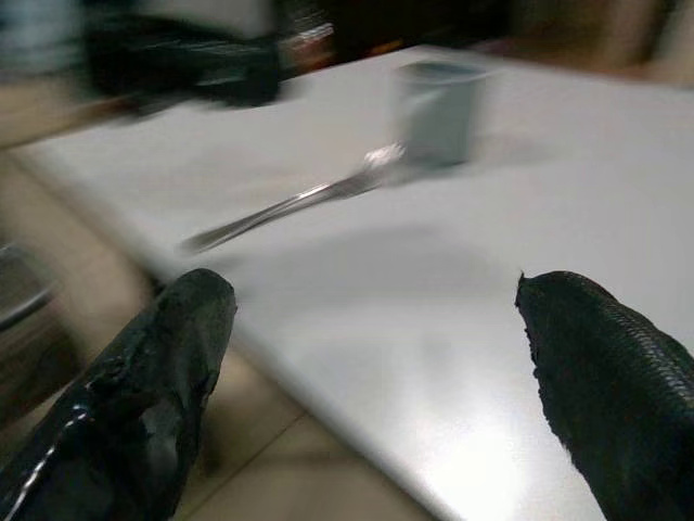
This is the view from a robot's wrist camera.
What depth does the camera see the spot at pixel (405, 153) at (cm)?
approximately 40.8 cm
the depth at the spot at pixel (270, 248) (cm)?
approximately 31.8 cm
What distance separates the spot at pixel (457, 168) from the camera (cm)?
approximately 39.0 cm
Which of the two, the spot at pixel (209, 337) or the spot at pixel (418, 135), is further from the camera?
the spot at pixel (418, 135)
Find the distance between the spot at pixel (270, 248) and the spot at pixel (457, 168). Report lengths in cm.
approximately 18.4 cm
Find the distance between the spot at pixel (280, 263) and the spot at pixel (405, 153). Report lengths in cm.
approximately 17.6 cm
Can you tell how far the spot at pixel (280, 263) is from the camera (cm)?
approximately 30.4 cm
